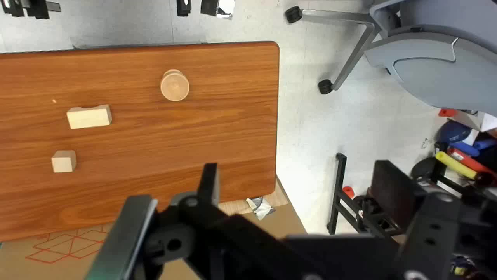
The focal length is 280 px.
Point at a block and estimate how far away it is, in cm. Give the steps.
Location: (85, 118)
Opposite edges: (88, 108), (90, 126)
Span in the image = sqrt((90 - 88)^2 + (126 - 108)^2) = 18 px
True span: about 3.1 cm
Distance = focal length * true span / span in the image = 280 * 3.1 / 18 = 48.2 cm
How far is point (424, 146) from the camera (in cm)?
175.7
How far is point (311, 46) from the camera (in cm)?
130.9
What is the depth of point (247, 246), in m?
0.085
